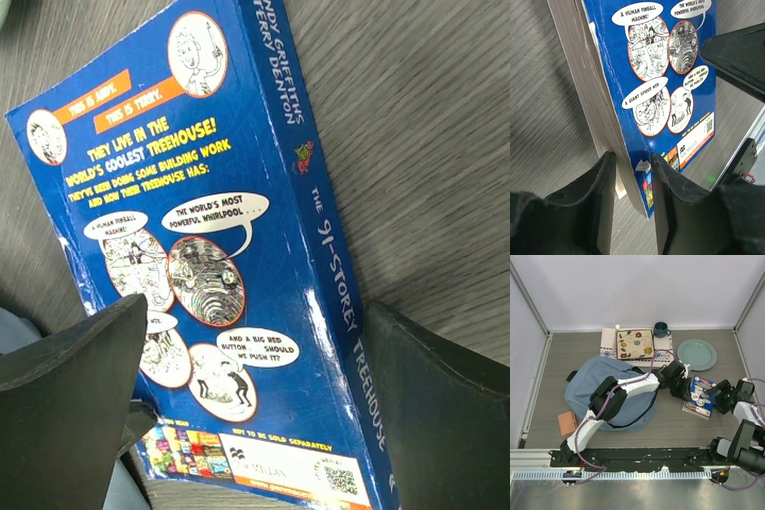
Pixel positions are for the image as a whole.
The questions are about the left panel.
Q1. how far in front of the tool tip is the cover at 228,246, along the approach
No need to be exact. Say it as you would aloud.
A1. One centimetre

